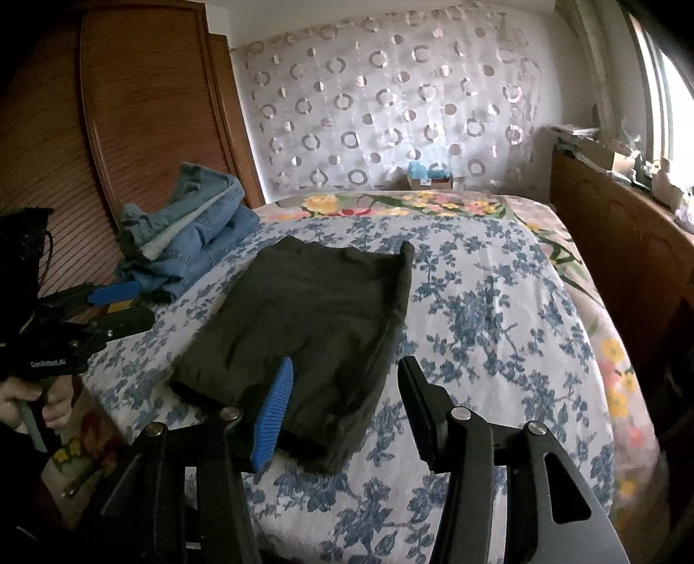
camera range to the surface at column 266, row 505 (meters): 0.141
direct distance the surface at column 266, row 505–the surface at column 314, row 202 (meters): 1.373
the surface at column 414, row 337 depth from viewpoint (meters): 0.247
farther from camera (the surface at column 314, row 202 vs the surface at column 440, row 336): surface at column 314, row 202
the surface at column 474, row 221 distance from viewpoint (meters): 0.415
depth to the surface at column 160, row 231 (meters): 0.333
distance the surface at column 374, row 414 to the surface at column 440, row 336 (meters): 0.099
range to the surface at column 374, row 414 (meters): 0.192
